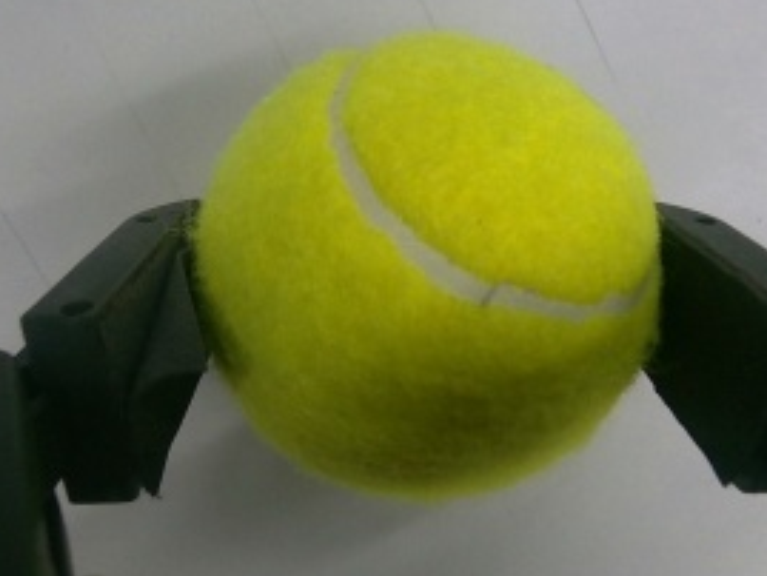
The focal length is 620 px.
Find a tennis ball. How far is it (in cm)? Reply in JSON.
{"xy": [426, 232], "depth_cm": 8.0}
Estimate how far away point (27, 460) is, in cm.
6.1
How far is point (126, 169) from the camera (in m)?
0.117
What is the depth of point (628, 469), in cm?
14.7
